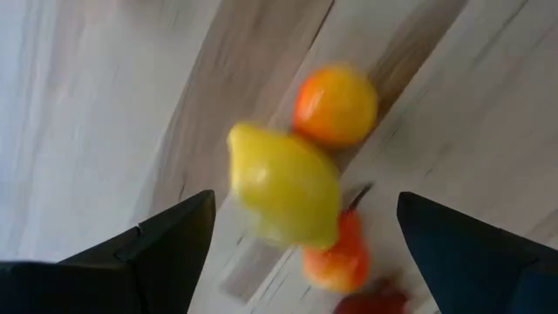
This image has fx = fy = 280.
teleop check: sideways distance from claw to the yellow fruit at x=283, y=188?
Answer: 0.009 m to the left, more or less.
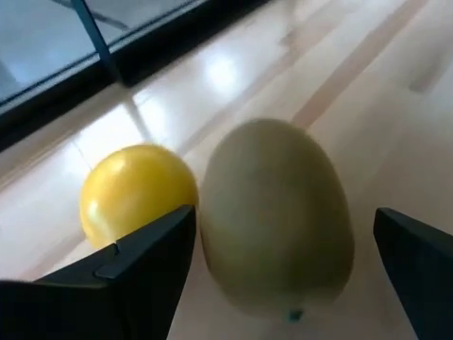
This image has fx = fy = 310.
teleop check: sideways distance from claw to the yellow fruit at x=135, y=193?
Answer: 0.052 m to the left, more or less.
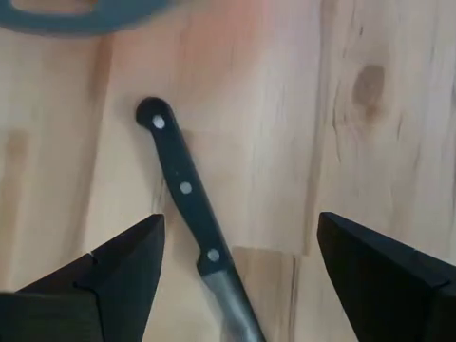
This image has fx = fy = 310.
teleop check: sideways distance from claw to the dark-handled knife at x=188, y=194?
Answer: 0.028 m to the left, more or less.
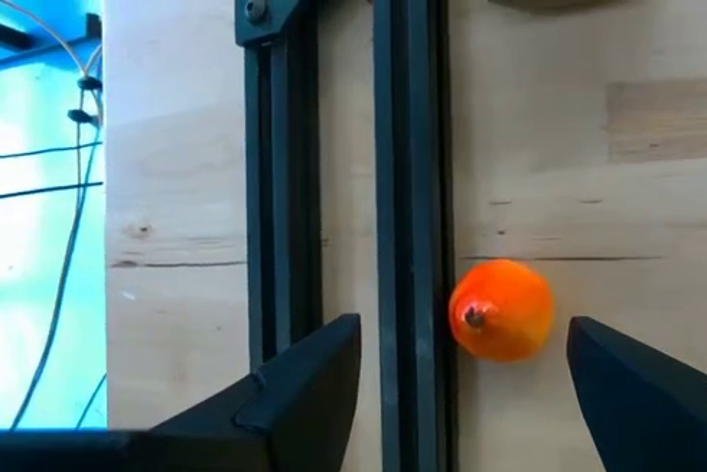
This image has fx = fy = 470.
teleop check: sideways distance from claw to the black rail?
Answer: 0.015 m to the left, more or less.
